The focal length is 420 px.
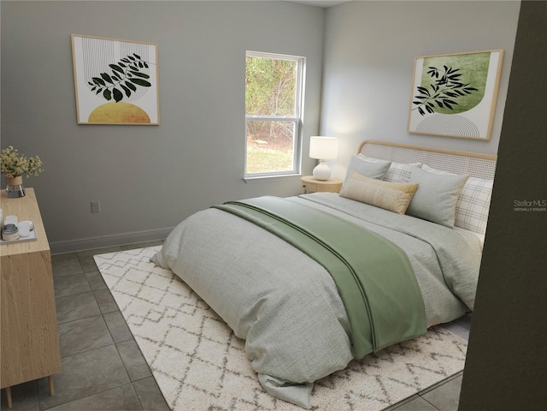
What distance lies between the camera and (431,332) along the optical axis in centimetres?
282

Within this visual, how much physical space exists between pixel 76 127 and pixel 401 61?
325 centimetres

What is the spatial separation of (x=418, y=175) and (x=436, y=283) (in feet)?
3.72

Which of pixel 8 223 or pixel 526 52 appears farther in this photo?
pixel 8 223

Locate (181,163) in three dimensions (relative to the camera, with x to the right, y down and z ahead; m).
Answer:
(-1.00, -0.46, 4.52)

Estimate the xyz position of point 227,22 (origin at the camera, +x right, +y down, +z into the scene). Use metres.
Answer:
(-0.49, -1.94, 4.44)

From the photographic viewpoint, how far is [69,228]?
4066 millimetres

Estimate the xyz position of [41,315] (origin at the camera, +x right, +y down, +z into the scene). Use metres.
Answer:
(-1.09, 0.52, 1.97)

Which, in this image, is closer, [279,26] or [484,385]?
[484,385]

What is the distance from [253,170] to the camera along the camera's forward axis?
5125mm

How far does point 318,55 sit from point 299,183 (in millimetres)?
1606

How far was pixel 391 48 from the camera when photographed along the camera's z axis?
4.33 meters

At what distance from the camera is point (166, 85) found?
4246mm

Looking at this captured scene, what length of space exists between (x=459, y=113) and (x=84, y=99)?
3431 millimetres

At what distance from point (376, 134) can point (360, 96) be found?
50 centimetres

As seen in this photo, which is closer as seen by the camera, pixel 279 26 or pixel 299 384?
pixel 299 384

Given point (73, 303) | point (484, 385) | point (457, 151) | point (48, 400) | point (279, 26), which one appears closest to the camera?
point (484, 385)

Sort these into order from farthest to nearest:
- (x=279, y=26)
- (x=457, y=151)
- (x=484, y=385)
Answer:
(x=279, y=26)
(x=457, y=151)
(x=484, y=385)

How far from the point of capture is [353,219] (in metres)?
3.32

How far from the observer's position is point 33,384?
2215 mm

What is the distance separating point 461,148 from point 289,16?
2.47m

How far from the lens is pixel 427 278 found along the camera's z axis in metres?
2.70

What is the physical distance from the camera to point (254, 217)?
3.20 metres
